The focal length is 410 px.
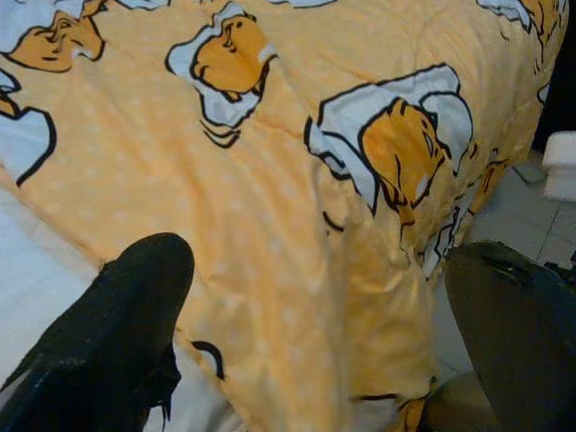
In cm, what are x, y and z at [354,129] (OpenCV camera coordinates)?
(7.0, -9.1, 43.5)

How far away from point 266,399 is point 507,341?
0.254 meters

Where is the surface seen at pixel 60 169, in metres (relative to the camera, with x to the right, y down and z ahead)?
(-0.206, -0.042, 0.366)

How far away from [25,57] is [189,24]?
19.9cm

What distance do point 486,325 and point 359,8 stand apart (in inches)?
23.86

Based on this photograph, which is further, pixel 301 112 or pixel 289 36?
pixel 289 36

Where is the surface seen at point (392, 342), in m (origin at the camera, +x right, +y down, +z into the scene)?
(0.113, 0.138, 0.437)

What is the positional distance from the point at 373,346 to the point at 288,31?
0.409 meters

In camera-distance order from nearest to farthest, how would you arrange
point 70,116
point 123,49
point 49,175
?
1. point 49,175
2. point 70,116
3. point 123,49

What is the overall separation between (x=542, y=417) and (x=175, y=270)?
0.248 feet

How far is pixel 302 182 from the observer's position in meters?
0.357

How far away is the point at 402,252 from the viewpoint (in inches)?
17.03

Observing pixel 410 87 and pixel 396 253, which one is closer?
pixel 396 253

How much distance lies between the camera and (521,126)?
76.6cm

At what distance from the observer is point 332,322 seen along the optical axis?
1.065ft

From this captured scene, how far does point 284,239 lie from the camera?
0.335 metres

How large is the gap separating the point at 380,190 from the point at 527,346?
1.158ft

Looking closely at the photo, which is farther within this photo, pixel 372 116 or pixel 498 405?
pixel 372 116

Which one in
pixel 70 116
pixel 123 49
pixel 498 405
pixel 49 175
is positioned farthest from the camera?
pixel 123 49

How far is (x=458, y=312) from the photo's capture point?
0.312 feet

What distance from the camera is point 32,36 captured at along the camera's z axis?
1.635ft

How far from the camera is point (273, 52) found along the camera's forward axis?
1.521 feet

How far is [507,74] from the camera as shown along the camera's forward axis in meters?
0.619
